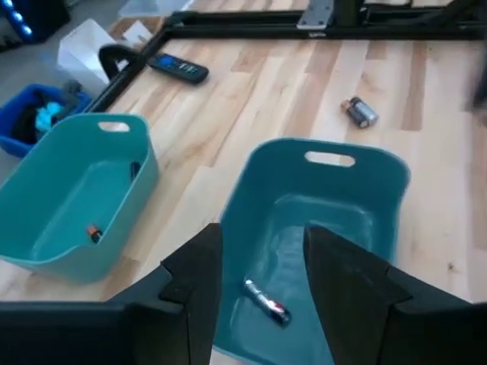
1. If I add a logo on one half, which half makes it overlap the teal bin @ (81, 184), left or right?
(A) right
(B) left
(B) left
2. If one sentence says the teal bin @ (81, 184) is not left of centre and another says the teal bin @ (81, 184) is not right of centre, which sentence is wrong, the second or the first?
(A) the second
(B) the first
(B) the first
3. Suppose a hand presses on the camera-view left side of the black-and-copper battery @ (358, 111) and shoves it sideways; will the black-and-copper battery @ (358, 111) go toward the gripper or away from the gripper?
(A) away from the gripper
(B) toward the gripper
(A) away from the gripper
